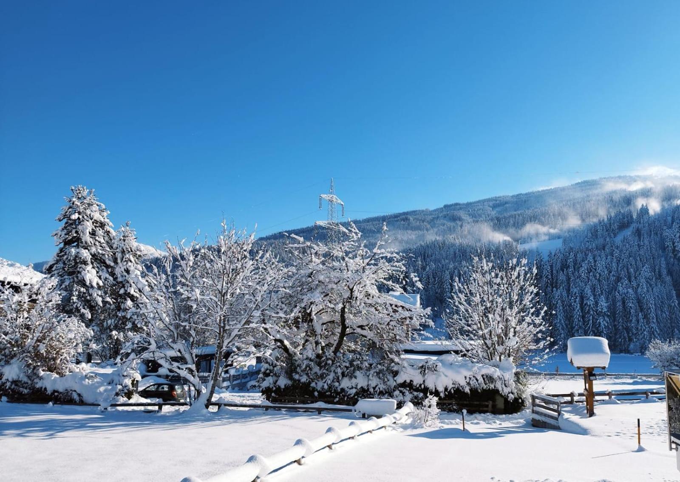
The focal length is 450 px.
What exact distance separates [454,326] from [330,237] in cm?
1093

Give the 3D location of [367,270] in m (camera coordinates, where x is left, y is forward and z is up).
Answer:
(-1.33, 21.92, -1.42)

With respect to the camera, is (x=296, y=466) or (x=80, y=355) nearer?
(x=296, y=466)

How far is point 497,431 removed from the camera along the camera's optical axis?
15.8m

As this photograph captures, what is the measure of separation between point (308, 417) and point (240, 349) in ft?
14.2

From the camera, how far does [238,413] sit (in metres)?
17.5

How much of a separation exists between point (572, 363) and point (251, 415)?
1513 centimetres

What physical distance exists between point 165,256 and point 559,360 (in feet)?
232

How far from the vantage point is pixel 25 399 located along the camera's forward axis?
20125 millimetres

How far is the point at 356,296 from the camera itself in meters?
21.7

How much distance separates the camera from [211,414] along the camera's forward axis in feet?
55.9

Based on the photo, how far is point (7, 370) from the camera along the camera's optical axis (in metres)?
20.5

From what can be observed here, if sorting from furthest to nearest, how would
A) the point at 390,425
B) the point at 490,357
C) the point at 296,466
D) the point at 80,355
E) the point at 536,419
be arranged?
1. the point at 80,355
2. the point at 490,357
3. the point at 536,419
4. the point at 390,425
5. the point at 296,466

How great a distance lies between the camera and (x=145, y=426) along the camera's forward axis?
14.0 metres

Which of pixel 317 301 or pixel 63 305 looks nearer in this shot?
pixel 317 301

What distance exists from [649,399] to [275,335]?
23.6 m

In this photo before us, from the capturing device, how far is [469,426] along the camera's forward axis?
17.1 metres

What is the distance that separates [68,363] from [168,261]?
723cm

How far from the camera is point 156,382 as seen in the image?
25.0 meters

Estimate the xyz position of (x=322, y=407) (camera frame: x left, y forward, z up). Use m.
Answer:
(0.70, 17.81, -6.55)

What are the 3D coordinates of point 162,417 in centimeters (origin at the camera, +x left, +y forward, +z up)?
(639, 1630, -638)

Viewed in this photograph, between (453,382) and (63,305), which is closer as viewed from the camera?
(453,382)

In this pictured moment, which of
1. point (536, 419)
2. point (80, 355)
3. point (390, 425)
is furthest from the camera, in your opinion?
point (80, 355)
